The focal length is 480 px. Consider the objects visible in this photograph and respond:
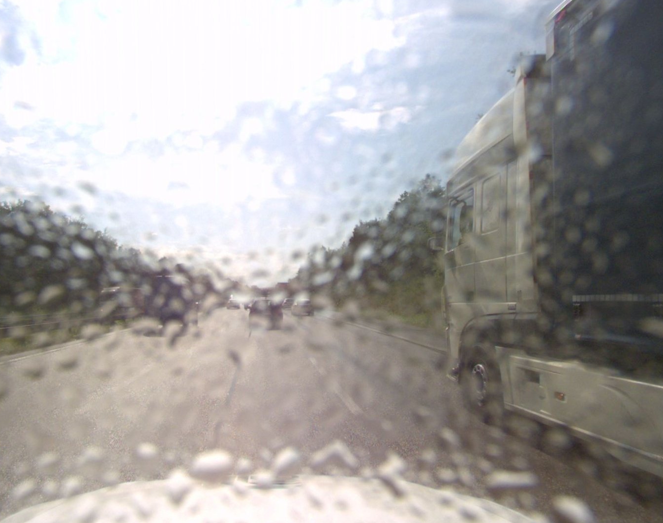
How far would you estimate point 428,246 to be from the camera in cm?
4786

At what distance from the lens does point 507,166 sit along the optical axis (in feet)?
18.6

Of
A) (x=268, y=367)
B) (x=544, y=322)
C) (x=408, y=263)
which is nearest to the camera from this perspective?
(x=544, y=322)

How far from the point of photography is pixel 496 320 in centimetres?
566

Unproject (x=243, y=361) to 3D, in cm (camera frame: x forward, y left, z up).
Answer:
(1112, 213, -238)

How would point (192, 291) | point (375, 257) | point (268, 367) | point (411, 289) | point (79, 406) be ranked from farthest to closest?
point (375, 257) > point (411, 289) > point (192, 291) > point (268, 367) > point (79, 406)

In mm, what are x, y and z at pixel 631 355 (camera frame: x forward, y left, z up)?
(4816, -2681, -869)

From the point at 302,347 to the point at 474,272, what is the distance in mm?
8456

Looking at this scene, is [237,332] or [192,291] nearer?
[237,332]

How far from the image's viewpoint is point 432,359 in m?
11.6

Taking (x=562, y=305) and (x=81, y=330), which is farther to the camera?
(x=81, y=330)

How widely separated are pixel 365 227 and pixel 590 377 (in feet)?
236

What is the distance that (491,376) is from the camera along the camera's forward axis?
5.74m

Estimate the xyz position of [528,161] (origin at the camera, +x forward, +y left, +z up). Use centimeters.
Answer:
(523, -191, 96)

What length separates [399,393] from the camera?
7.51 meters

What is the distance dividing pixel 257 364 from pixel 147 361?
2.80 meters

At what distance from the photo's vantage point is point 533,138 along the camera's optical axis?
513 cm

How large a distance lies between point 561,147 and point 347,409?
388 cm

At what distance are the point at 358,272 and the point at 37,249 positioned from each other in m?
50.6

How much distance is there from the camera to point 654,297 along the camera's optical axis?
3.58m

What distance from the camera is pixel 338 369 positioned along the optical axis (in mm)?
9918

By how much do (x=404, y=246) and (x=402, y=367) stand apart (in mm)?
45010

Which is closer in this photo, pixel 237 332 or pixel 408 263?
pixel 237 332
